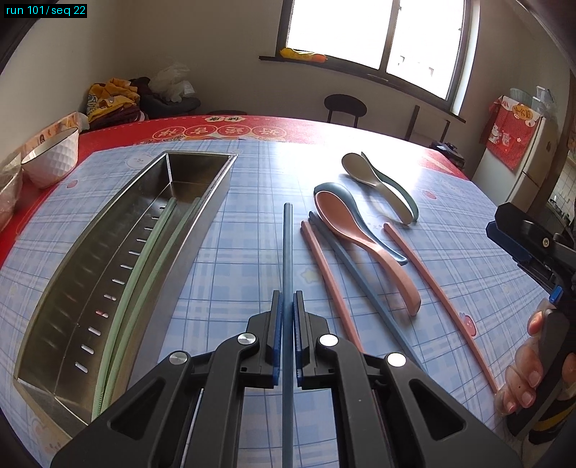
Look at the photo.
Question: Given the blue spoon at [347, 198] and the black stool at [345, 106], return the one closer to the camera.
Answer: blue spoon

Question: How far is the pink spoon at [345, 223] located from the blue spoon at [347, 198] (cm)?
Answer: 3.7

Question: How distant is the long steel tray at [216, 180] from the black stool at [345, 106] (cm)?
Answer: 117.9

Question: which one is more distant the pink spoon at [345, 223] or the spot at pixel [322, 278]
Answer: pink spoon at [345, 223]

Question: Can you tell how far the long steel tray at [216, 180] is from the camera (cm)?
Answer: 18.4

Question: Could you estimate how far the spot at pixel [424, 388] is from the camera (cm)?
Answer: 4.9

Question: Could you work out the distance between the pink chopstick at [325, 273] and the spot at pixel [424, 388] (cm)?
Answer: 12.7

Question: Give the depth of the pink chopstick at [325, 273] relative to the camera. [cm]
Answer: 17.3

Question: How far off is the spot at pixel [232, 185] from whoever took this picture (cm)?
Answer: 25.5

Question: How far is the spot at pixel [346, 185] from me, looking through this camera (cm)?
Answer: 29.1

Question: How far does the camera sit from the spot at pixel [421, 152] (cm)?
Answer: 53.7

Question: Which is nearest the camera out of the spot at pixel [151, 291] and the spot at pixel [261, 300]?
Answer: spot at pixel [151, 291]

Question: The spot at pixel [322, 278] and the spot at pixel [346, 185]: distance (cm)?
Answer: 16.6

